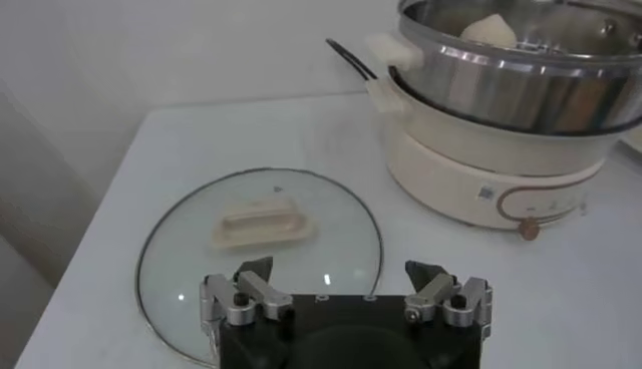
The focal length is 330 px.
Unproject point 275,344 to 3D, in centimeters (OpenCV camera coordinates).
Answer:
(-1.8, 6.0, 12.9)

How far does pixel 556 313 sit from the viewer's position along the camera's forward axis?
0.331m

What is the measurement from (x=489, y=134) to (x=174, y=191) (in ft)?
1.303

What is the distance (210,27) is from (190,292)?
1.458 ft

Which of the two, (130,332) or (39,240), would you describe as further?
(39,240)

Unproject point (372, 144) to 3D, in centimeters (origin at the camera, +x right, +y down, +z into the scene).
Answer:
(8.5, -7.5, 55.1)

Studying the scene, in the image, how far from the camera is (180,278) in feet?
1.141

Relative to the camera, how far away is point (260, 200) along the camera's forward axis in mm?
439

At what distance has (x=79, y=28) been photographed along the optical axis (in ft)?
1.719

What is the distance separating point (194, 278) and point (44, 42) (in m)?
0.487

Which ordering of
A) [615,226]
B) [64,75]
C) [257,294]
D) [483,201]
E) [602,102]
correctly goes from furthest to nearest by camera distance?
[64,75] > [615,226] > [483,201] > [602,102] > [257,294]

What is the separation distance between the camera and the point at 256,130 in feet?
1.889

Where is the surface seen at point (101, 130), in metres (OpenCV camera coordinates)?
(-0.421, -0.113, 0.629)

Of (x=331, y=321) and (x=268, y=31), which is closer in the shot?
(x=331, y=321)

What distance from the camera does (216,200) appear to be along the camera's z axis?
0.439 m

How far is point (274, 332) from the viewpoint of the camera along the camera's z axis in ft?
0.451

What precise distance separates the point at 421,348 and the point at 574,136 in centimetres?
29.6

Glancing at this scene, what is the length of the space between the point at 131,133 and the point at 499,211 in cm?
64.8

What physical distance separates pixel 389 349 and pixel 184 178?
16.64 inches

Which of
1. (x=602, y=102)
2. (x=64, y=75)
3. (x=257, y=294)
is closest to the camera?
(x=257, y=294)

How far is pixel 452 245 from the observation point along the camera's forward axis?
0.395 meters

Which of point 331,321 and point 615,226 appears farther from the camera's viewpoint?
point 615,226

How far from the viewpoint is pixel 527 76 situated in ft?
0.949
